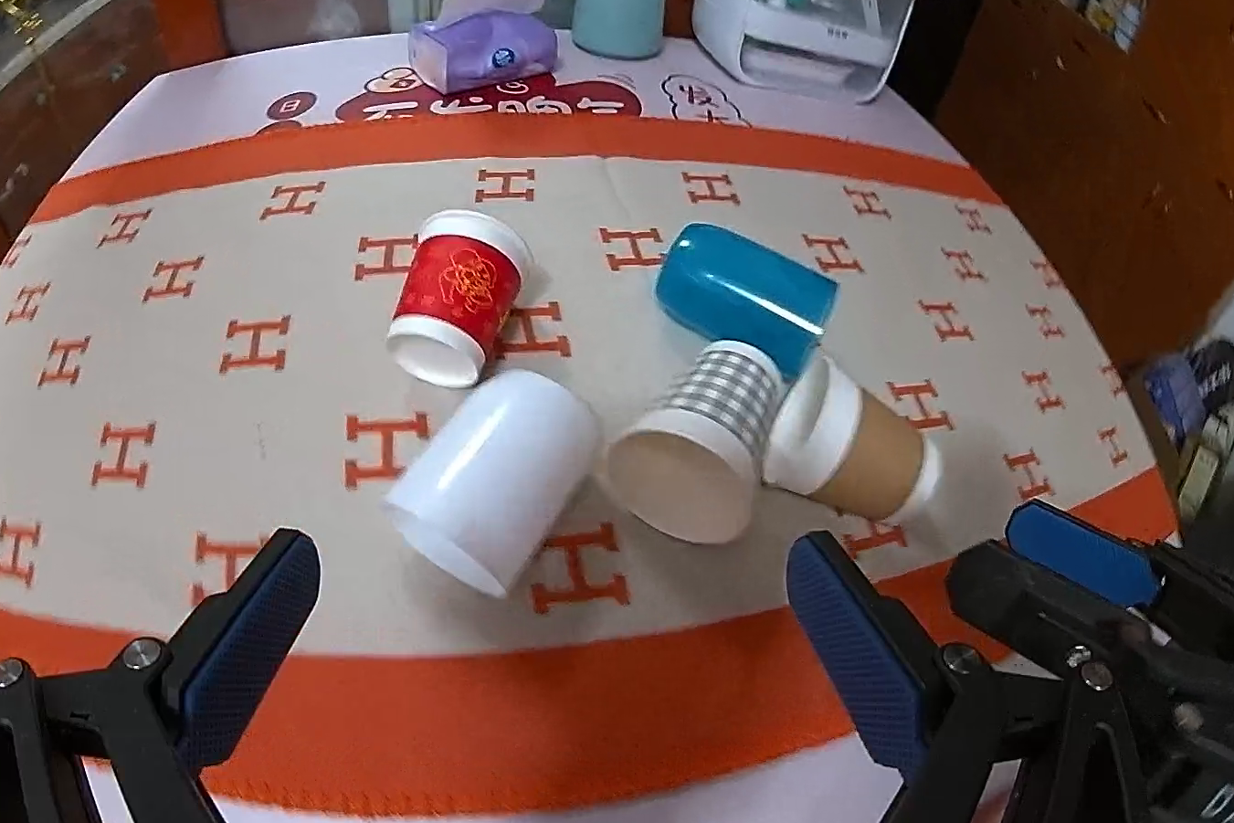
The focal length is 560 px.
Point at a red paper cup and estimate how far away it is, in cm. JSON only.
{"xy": [458, 306], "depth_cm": 27.5}
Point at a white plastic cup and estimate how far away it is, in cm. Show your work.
Pixel: (495, 479)
Endpoints: (436, 433), (560, 516)
Apparent size = sqrt((560 - 436)^2 + (516 - 433)^2) = 149 px
Physical size ≈ 6.4 cm
Depth = focal length * physical size / apparent size = 560 * 6.4 / 149 = 24.1 cm
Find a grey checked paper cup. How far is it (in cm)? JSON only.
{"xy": [701, 450], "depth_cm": 22.3}
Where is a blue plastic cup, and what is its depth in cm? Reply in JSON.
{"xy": [747, 291], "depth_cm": 30.2}
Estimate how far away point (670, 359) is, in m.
0.332
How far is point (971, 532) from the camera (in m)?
0.270
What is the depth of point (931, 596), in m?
0.248
